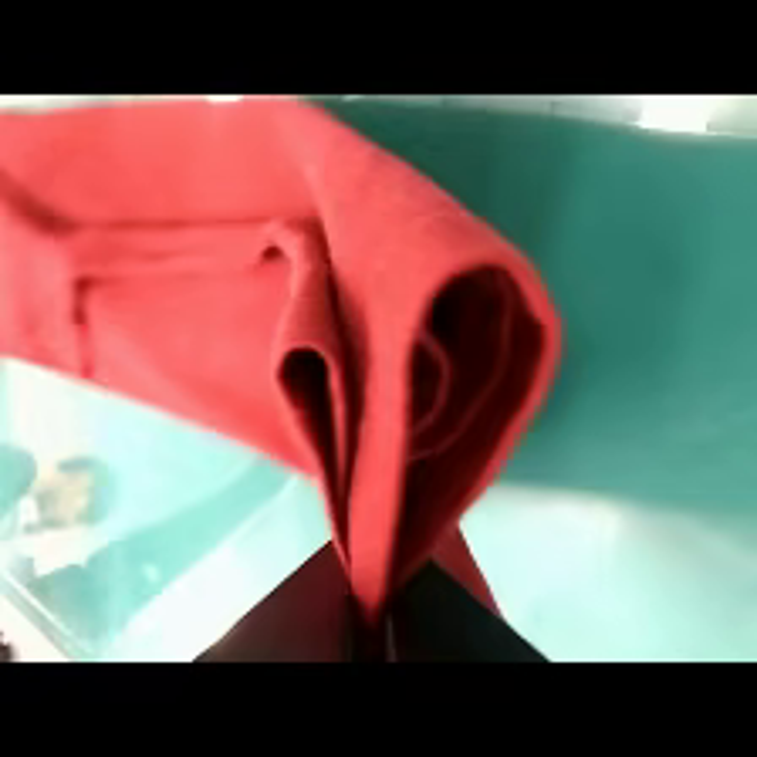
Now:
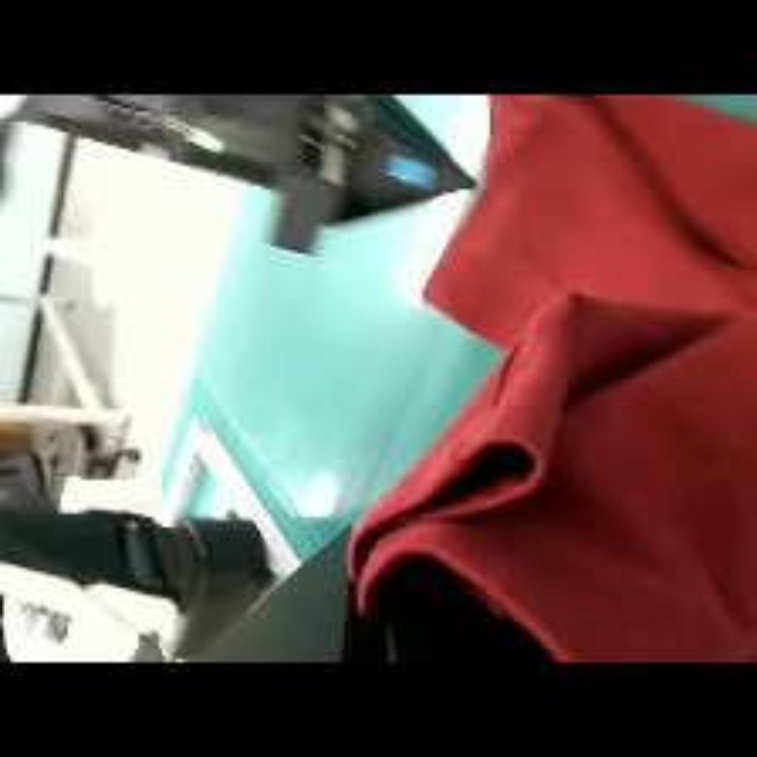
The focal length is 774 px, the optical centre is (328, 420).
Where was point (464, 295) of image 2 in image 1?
[33, 343]
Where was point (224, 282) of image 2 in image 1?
out of view
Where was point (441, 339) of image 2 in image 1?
[44, 386]
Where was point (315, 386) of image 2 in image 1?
out of view
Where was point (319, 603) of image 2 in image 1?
on the gripper
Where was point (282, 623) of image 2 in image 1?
on the gripper
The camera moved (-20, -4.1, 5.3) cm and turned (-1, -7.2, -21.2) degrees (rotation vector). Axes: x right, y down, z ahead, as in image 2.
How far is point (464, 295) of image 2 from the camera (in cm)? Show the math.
Same point in image 1: (33, 343)
Lens distortion: small
Without the rotation = (33, 343) rotated by (1, 7.2, 21.2) degrees = (185, 252)
Disparity in x = 185 − 464 = -279 px
Pixels from centre = 185 − 328 = -143 px
Depth = (focal length × move right − pixels from centre × move ahead) ÷ disparity = (774 × (-20) − (-143) × 5.3) ÷ (-279) = (-15480 − (-757.9)) ÷ (-279) = -14722.1 ÷ (-279) = 52.8 cm
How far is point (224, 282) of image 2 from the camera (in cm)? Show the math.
Same point in image 1: out of view, so can't triangulate
Depth ≈ 82.7 cm
